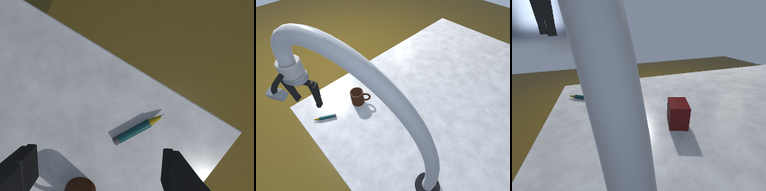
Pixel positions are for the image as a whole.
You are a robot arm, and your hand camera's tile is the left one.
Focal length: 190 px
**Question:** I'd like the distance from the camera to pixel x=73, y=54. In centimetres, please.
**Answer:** 34.3cm

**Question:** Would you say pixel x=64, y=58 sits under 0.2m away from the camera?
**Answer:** no

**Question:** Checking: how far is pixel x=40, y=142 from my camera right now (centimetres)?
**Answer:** 37.5cm

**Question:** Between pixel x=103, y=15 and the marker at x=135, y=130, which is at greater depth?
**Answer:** pixel x=103, y=15

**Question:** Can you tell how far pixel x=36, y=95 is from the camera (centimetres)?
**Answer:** 35.4cm

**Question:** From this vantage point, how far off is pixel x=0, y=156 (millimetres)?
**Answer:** 375mm

